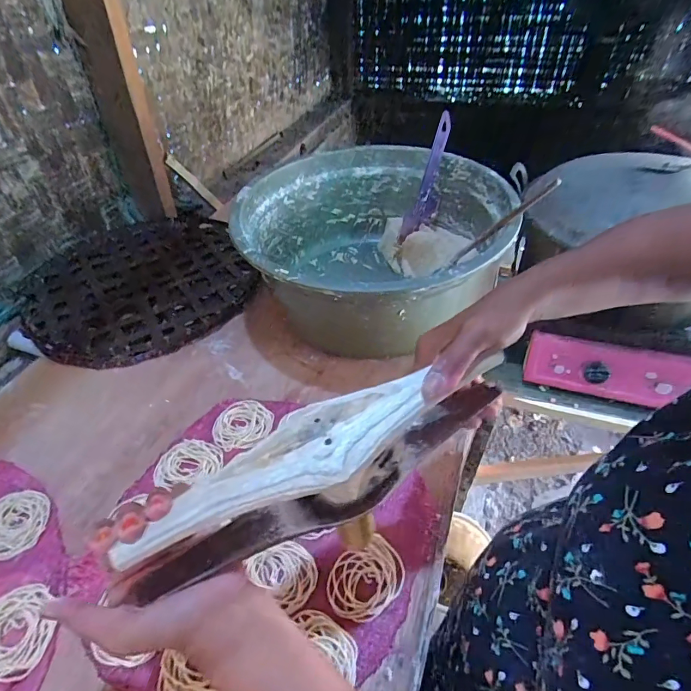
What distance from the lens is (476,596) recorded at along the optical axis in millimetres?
417

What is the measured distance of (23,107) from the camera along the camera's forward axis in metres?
0.760

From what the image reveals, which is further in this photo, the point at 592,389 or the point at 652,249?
the point at 592,389

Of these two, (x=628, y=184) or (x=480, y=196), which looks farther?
(x=628, y=184)

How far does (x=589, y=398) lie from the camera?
903 mm

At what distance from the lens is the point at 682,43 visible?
151.2cm

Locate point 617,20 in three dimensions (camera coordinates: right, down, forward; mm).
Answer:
(889, -1061, 1397)

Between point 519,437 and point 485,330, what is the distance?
143.8 centimetres

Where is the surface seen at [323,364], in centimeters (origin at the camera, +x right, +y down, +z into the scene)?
(-3.3, 2.9, 63.8)

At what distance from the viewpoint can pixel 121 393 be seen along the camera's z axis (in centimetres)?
60.0

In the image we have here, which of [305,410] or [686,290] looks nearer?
[305,410]

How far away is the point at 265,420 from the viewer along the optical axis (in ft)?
1.830

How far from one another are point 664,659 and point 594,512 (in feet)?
0.281

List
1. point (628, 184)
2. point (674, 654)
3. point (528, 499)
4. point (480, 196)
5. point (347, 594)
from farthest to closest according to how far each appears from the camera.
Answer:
point (528, 499) → point (628, 184) → point (480, 196) → point (347, 594) → point (674, 654)

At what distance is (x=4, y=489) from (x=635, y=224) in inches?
28.04

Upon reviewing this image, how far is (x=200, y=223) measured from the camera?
917 mm

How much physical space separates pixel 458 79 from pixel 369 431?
5.995 feet

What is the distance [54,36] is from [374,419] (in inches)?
37.67

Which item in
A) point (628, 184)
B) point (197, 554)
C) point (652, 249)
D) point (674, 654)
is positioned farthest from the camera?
point (628, 184)

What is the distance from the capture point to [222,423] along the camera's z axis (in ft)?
1.817

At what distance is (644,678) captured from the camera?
0.222 m

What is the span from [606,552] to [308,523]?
0.197 meters

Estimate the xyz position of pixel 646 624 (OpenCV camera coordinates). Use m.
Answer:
(0.169, 0.157, 0.240)
